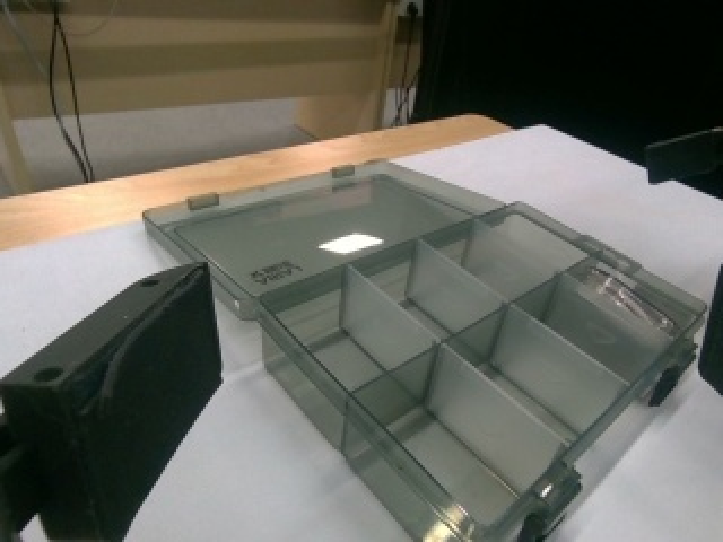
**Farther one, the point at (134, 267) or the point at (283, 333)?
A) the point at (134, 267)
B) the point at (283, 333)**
A

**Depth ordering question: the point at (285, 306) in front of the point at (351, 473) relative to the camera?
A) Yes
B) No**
B

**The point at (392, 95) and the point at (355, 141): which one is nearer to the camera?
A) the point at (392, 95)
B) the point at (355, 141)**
B

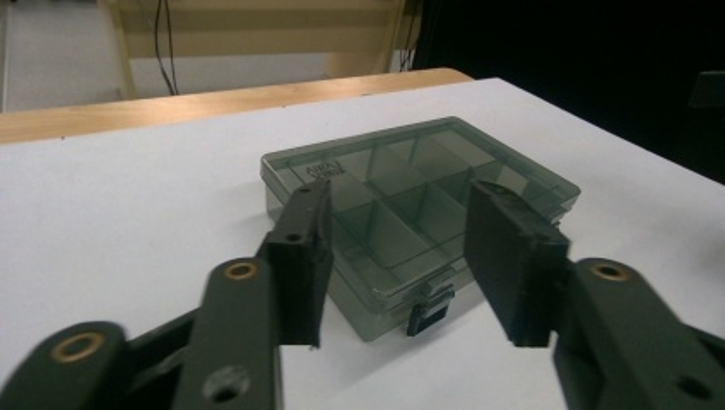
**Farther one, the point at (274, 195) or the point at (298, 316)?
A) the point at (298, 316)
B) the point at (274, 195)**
B

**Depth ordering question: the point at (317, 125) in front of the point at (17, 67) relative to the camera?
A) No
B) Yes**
B

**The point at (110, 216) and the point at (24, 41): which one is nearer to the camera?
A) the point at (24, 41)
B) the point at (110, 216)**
B

